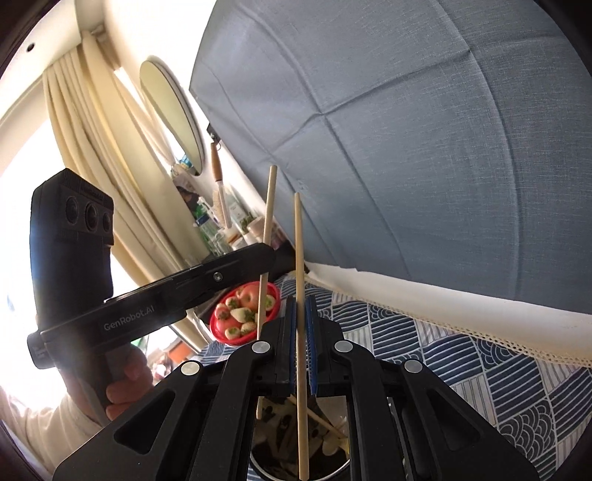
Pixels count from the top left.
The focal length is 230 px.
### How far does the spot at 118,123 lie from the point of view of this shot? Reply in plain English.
The camera is 32.6 inches from the spot at 118,123.

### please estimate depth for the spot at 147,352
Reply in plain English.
It's about 72.5 inches away.

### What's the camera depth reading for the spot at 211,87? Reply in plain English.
The spot at 211,87 sits about 15.8 inches away.

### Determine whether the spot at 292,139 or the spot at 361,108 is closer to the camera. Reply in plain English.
The spot at 361,108.

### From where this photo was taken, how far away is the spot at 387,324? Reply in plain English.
Maybe 13.0 inches.

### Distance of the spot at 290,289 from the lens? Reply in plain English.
Looks like 22.6 inches.

